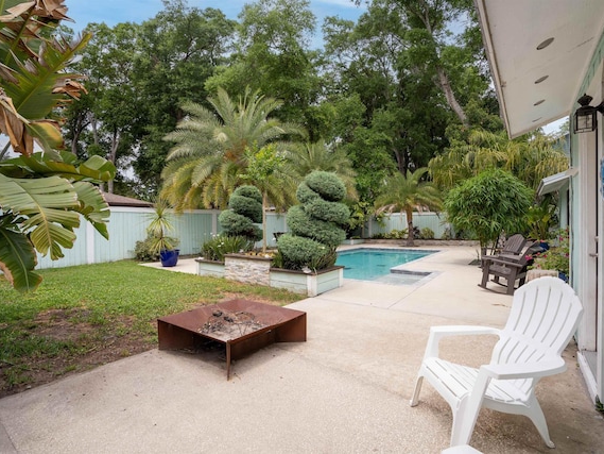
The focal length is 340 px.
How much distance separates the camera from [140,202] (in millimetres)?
14481

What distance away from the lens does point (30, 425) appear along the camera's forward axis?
2.72 m

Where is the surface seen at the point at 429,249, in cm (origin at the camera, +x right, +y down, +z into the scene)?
(676, 118, 1810)

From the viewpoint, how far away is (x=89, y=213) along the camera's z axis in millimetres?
3576

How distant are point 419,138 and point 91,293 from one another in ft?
82.3

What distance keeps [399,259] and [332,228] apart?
25.5 ft

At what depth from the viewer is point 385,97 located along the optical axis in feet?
91.0

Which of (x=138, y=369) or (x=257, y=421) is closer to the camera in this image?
(x=257, y=421)

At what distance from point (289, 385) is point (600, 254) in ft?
10.1

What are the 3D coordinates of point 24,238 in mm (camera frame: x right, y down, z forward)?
(-2547, 107, 3143)

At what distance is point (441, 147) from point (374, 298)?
24014mm

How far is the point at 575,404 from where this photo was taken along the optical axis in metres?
3.03

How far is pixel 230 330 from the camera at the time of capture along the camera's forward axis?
409 cm

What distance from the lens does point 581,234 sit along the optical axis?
4.01 meters

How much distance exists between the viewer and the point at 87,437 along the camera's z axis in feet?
8.45

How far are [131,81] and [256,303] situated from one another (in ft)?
80.8

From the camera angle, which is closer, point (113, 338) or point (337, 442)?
point (337, 442)

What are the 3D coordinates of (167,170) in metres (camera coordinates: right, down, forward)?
(-5.59, -2.34, 14.18)

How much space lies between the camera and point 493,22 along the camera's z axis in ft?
8.76

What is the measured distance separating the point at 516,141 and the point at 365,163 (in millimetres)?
9238

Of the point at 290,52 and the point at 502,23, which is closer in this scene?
the point at 502,23

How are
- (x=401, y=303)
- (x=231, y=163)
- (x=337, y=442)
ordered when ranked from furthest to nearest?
(x=231, y=163)
(x=401, y=303)
(x=337, y=442)

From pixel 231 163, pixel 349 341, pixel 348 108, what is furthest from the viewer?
pixel 348 108
